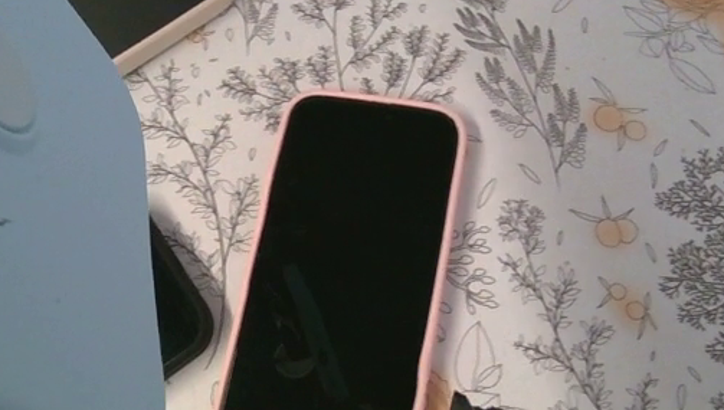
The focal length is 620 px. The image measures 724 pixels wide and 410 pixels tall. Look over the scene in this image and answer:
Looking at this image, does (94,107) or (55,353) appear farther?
(94,107)

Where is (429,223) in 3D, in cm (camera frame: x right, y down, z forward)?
(2.5, 0.7, 24.1)

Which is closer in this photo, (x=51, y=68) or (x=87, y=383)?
(x=87, y=383)

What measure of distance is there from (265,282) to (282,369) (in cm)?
3.4

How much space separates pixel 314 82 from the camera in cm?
27.4

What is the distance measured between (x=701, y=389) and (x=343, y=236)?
0.138 meters

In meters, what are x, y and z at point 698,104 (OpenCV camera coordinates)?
(0.131, -0.039, 0.259)

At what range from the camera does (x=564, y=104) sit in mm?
263

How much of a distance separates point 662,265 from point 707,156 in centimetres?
4.7

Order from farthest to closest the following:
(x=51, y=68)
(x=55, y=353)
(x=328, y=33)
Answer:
(x=328, y=33)
(x=51, y=68)
(x=55, y=353)

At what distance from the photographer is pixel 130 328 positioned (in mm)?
73

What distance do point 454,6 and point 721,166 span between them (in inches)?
4.87

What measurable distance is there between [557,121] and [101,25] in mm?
206

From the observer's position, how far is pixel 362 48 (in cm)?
27.6

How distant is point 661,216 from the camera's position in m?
0.247

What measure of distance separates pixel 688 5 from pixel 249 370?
23.1cm

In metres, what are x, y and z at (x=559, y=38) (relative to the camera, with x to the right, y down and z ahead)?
(0.081, -0.069, 0.271)

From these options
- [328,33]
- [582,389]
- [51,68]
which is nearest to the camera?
[51,68]

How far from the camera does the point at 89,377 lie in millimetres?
60

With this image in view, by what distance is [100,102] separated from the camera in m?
0.098

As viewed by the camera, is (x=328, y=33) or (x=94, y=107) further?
(x=328, y=33)

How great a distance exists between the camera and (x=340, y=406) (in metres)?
0.222

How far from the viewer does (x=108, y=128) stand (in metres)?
0.097
